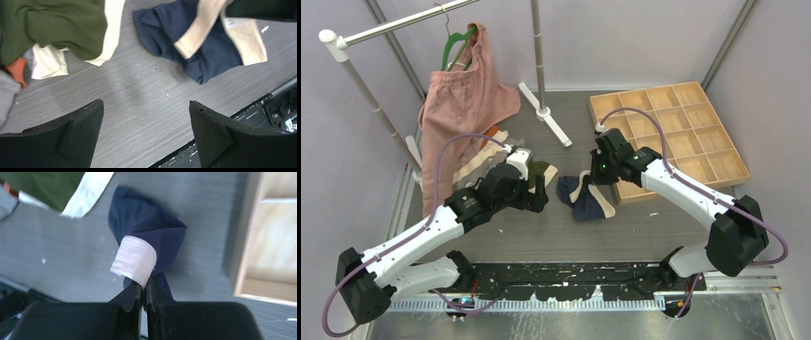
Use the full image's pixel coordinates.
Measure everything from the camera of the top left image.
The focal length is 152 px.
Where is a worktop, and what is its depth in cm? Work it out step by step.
Position in the image: (140, 87)
Edge pixels: (120, 33), (188, 142)
Size in pixels = √((188 − 120)² + (142 − 33)²) = 128 px
Physical size ≈ 26.3 cm
Distance = focal length × physical size / size in pixels = 152 × 26.3 / 128 = 31.2 cm
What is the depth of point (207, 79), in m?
0.29
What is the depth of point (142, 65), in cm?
29.6
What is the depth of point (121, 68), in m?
0.28
